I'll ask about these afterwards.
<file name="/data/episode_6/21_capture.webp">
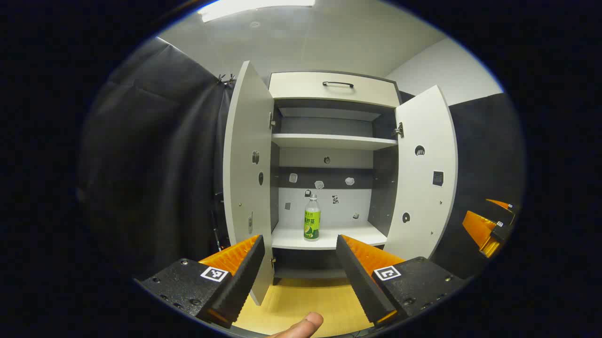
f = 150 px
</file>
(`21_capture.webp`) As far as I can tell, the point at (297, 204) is 719 mm from the camera.
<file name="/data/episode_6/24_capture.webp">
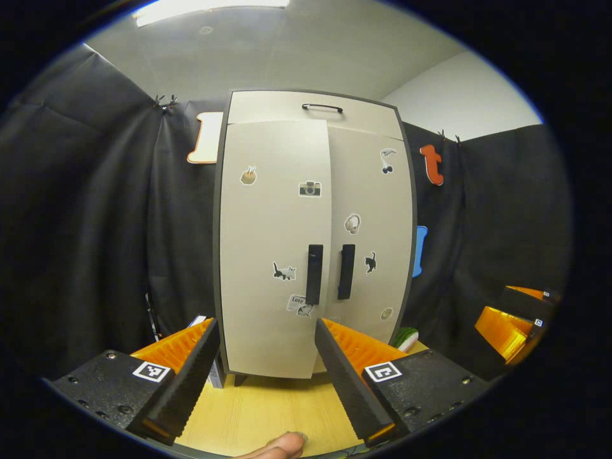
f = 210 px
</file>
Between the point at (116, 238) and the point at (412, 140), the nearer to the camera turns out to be the point at (116, 238).
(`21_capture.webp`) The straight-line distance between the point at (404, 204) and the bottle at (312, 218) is 335 mm.
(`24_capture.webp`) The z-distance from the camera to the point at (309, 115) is 467 mm.
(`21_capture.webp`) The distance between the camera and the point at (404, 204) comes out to 392 mm.
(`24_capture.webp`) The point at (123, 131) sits 437 mm from the camera.
